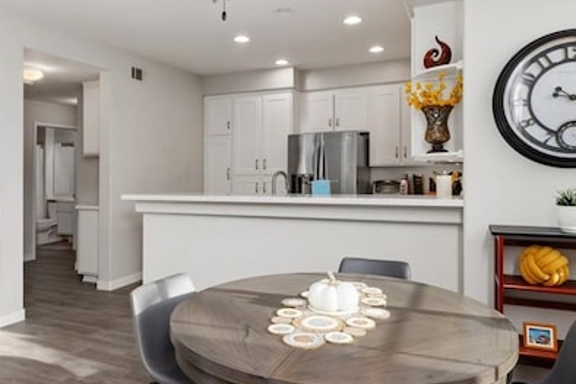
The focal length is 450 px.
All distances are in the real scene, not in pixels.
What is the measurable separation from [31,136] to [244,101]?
3299 millimetres

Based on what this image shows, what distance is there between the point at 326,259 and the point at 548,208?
4.45 ft

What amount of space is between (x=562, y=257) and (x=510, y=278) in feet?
0.92

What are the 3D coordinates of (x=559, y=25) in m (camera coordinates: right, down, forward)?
(1.41, -0.87, 2.35)

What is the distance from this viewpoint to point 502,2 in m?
2.43

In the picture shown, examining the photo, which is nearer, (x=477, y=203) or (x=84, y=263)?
(x=477, y=203)

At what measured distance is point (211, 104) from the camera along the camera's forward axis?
21.3 ft

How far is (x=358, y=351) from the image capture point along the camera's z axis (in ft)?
4.32

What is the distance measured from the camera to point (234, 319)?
1.59m

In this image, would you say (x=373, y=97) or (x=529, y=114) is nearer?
(x=529, y=114)

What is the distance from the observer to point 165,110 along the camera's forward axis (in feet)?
19.0

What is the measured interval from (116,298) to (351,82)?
12.7 feet

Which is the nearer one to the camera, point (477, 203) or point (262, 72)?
point (477, 203)

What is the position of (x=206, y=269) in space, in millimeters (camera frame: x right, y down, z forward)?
(-637, 600, 3533)

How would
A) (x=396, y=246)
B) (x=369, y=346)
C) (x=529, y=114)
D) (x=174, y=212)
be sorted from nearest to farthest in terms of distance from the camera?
1. (x=369, y=346)
2. (x=529, y=114)
3. (x=396, y=246)
4. (x=174, y=212)

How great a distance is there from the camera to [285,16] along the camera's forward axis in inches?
158

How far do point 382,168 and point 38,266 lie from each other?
487 centimetres

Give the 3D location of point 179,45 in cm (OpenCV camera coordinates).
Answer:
(-122, -164, 495)

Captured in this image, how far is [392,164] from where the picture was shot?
5706mm

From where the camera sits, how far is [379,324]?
1538mm

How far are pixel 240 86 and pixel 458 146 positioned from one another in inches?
156

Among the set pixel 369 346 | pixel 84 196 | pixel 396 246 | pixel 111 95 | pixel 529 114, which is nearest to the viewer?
pixel 369 346

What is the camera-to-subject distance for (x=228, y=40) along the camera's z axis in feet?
15.6
